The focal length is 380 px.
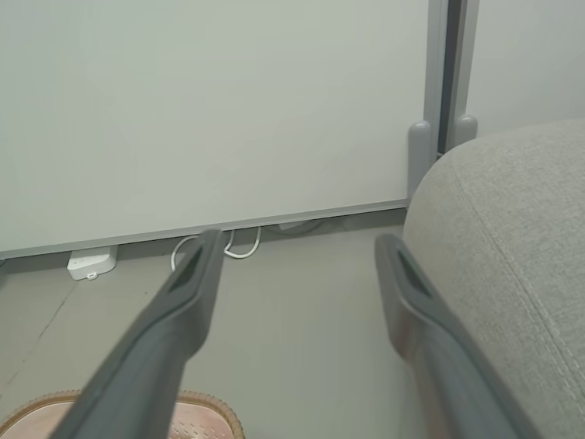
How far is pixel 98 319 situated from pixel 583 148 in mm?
792

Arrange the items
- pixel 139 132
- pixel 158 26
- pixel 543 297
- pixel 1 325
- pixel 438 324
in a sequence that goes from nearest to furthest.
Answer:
pixel 438 324, pixel 543 297, pixel 158 26, pixel 139 132, pixel 1 325

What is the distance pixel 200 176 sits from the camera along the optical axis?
0.726 meters

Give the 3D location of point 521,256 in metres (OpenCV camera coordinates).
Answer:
(0.151, 0.025, 0.244)

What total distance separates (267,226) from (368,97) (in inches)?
15.06

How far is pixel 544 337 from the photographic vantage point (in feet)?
0.664

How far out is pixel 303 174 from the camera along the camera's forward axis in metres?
0.723

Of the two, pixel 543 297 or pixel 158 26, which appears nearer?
pixel 543 297

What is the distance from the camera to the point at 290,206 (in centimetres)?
76.6

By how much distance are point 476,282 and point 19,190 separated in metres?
0.823

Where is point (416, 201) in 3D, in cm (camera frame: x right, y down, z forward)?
(13.7, -2.0, 41.5)

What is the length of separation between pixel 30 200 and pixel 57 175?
91 millimetres

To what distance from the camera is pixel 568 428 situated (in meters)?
0.171

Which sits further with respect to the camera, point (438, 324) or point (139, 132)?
point (139, 132)

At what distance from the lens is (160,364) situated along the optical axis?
2.80 inches

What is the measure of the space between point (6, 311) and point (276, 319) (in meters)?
0.586

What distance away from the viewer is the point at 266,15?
1.855ft

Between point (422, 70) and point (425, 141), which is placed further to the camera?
point (425, 141)

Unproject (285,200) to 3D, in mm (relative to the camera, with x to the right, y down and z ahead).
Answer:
(-14, -37, 759)

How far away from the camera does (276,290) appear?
2.375 ft

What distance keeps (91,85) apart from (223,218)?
328 millimetres

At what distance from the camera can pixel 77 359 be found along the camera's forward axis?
0.664 meters

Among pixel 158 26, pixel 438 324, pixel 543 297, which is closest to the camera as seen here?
pixel 438 324
